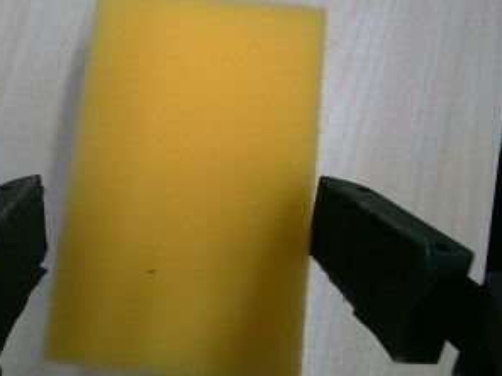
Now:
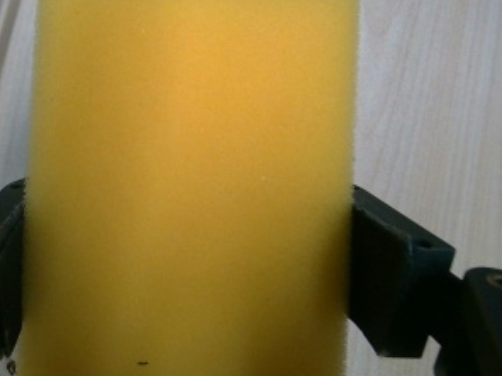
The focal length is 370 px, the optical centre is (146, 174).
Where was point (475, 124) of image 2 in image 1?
[452, 36]
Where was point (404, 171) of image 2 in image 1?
[373, 82]
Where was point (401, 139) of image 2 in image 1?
[371, 49]
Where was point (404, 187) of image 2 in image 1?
[373, 97]
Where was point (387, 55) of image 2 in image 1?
out of view
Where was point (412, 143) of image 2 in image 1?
[383, 53]
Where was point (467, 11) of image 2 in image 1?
out of view
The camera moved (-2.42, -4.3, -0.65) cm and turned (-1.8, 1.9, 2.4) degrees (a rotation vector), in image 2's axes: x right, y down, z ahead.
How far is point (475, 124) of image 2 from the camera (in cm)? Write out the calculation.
Same point in image 1: (452, 36)
Lens distortion: small
Without the rotation = (452, 36) rotated by (1.8, -1.9, -2.4) degrees = (429, 14)
Parallax in y = 14 − 124 = -110 px
Pixels from centre = 14 − 174 = -160 px
Depth = (focal length × move down − pixels from centre × move ahead) ÷ parallax = (370 × (-4.3) − (-160) × (-0.65)) ÷ (-110) = (-1591 − 104) ÷ (-110) = -1695 ÷ (-110) = 15.4 cm
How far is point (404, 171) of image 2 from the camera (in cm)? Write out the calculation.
Same point in image 1: (373, 82)
Lens distortion: small
Without the rotation = (373, 82) rotated by (1.8, -1.9, -2.4) degrees = (354, 62)
Parallax in y = 62 − 171 = -109 px
Pixels from centre = 62 − 174 = -112 px
Depth = (focal length × move down − pixels from centre × move ahead) ÷ parallax = (370 × (-4.3) − (-112) × (-0.65)) ÷ (-109) = (-1591 − 72.8) ÷ (-109) = -1663.8 ÷ (-109) = 15.3 cm
